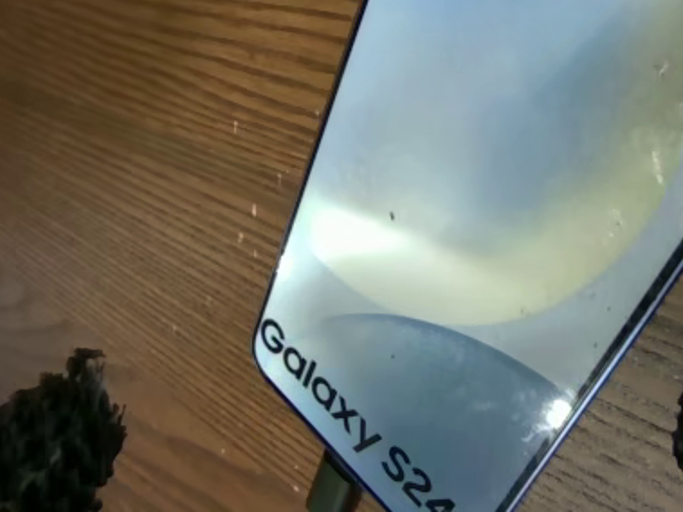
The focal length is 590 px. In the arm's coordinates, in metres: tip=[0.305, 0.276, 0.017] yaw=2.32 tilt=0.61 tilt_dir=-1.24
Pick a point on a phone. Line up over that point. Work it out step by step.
Phone: pixel (610, 18)
Spot straight below the gripper: (473, 349)
Error right in the picture ≈ 0.022 m
Error up in the picture ≈ 0.060 m
Picture right, in the arm's axes = (cos(yaw), sin(yaw)) = (cos(2.32), sin(2.32)) = (-0.681, 0.732)
Picture up, in the arm's axes = (-sin(yaw), cos(yaw)) = (-0.732, -0.681)
Move = error right * picture right + error up * picture up = 0.022 * (-0.681, 0.732) + 0.060 * (-0.732, -0.681) = (-0.059, -0.025) m
New position = tip + move = (0.305, 0.276) + (-0.059, -0.025) = (0.246, 0.251) m
Length of the move = sqrt((-0.059)^2 + (-0.025)^2) = 0.064 m
Lined up before the move (within 0.02 m)? 0.064 >= 0.02, so no
